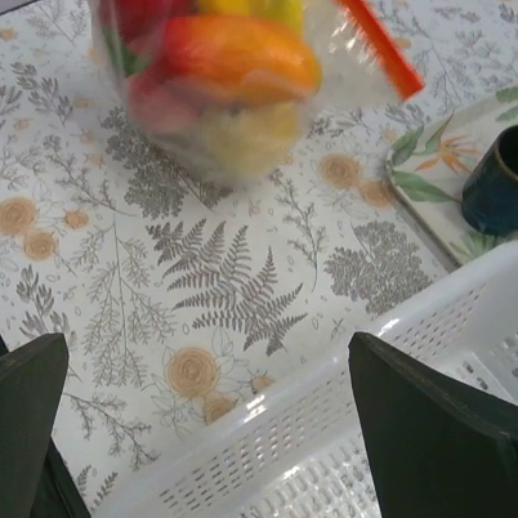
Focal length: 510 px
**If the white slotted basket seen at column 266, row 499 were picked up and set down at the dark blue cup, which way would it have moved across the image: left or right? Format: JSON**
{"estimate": "right"}

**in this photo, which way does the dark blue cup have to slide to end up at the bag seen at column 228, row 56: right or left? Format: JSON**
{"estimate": "left"}

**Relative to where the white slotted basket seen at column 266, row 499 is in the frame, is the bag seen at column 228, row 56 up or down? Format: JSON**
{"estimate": "up"}

